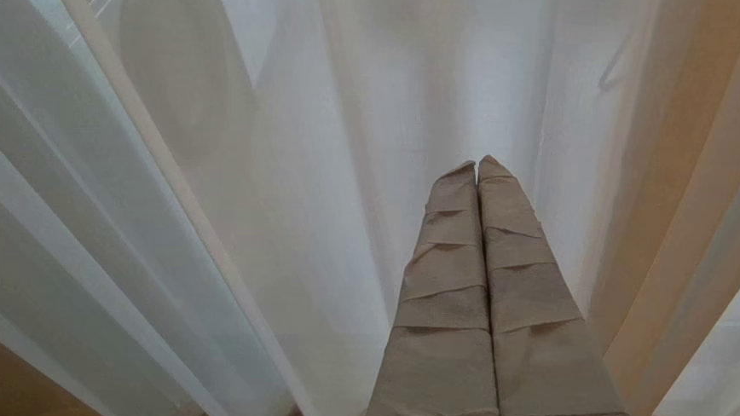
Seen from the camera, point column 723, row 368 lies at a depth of 79.9 centimeters.
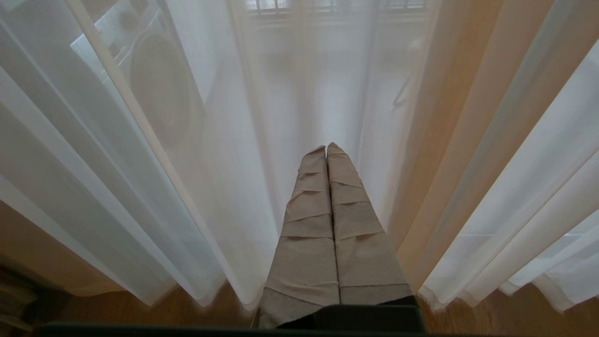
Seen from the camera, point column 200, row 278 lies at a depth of 110.7 centimeters.
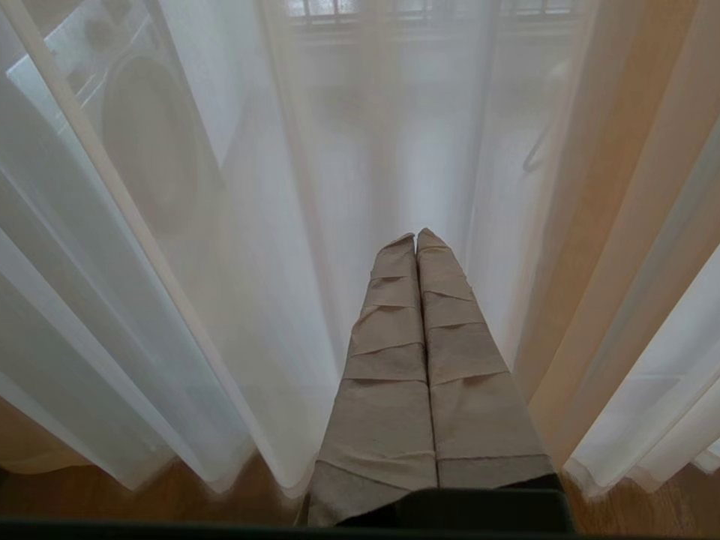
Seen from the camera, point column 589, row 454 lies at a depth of 98.8 centimeters.
